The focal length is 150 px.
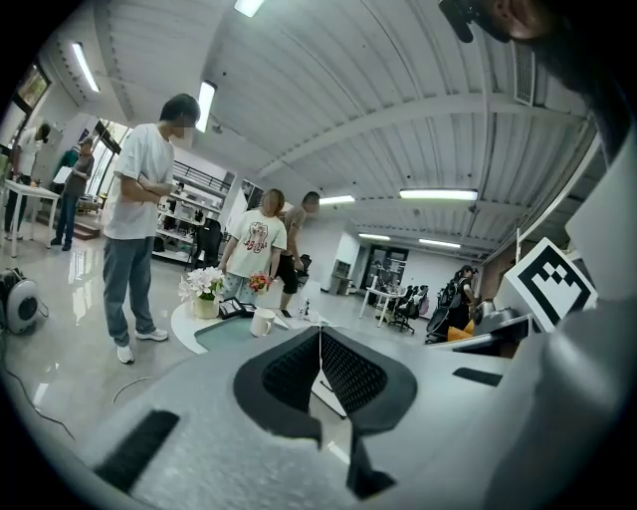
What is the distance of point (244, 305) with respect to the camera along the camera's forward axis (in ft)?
2.383

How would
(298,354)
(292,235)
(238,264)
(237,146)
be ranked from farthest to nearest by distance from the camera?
(237,146) → (292,235) → (238,264) → (298,354)

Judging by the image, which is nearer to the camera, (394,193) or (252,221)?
(252,221)

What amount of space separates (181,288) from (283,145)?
3042 millimetres

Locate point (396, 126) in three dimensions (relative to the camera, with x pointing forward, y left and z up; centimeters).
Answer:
(144.9, -99.0, 164.9)

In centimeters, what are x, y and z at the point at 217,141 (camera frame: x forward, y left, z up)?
(253.9, 229.3, 255.0)

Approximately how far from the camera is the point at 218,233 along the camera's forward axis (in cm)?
207.6

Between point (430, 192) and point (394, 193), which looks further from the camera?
point (394, 193)

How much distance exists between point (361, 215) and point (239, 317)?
4.830 m

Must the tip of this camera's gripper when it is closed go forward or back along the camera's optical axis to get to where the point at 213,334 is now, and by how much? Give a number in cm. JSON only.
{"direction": "forward", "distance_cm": 30.6}

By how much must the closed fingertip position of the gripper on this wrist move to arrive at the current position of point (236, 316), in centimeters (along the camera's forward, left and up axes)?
(46.9, 36.7, -21.4)

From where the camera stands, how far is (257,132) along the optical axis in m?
2.203

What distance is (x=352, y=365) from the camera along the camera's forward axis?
0.233 ft

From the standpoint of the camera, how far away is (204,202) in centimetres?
289.1

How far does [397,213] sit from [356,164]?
6.731ft

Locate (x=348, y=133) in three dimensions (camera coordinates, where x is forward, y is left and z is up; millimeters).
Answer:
(1725, -408, 1662)

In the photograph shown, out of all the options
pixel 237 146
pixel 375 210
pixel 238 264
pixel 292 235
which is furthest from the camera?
pixel 375 210

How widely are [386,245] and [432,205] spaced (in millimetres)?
2753

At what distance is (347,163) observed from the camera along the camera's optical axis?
2571 mm

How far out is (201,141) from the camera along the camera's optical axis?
2520 mm

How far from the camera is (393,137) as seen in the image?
65.27 inches

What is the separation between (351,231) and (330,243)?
924 mm

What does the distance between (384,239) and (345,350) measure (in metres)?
5.879

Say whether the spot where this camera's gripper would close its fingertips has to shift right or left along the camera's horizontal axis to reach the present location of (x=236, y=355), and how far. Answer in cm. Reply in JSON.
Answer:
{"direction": "left", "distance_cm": 5.2}

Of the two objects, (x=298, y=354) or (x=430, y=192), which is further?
(x=430, y=192)

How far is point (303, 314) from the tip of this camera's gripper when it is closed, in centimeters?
130.9

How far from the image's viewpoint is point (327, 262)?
5312 mm
